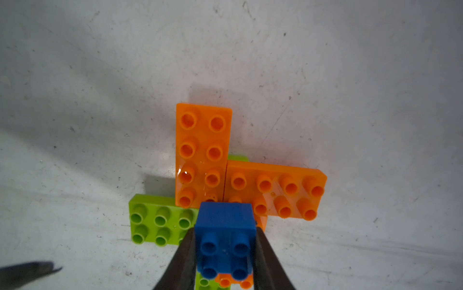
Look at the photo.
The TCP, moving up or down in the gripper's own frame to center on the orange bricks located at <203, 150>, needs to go 4 centimetres up.
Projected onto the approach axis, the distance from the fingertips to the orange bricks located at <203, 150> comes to 2 centimetres.
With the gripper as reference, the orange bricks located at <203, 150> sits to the left.
